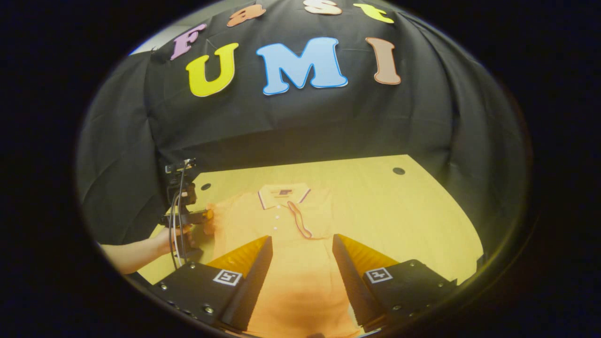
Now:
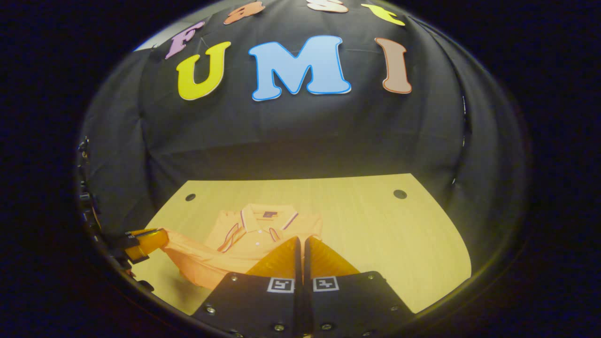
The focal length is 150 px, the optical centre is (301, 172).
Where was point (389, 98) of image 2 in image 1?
[381, 88]
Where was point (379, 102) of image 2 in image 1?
[373, 92]
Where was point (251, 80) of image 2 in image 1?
[261, 77]
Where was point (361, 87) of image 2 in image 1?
[356, 80]
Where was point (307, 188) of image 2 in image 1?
[316, 169]
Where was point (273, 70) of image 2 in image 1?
[280, 68]
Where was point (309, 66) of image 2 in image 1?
[311, 65]
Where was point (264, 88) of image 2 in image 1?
[273, 84]
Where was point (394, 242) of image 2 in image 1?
[398, 208]
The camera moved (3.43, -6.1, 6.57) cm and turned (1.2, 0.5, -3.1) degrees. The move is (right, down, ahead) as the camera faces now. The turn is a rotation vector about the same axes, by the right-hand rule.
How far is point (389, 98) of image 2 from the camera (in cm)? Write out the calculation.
In image 1: (381, 88)
Lens distortion: too large to triangulate
Depth ≈ 42.8 cm
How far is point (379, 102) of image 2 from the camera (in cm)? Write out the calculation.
In image 1: (373, 92)
Lens distortion: too large to triangulate
Depth ≈ 44.2 cm
